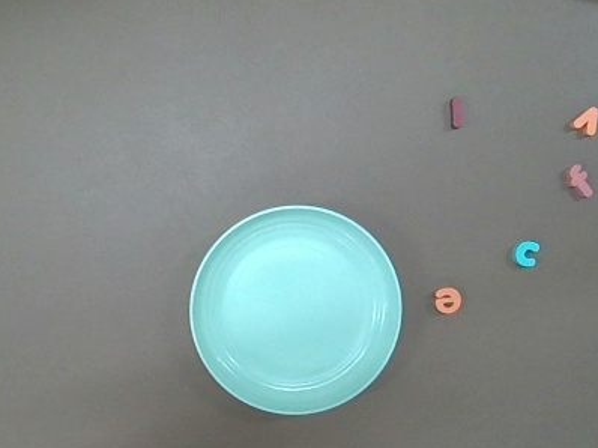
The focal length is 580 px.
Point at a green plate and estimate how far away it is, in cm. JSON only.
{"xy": [295, 296], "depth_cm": 56.1}
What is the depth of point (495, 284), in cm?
56.5
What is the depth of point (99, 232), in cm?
56.0
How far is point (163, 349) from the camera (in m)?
0.572
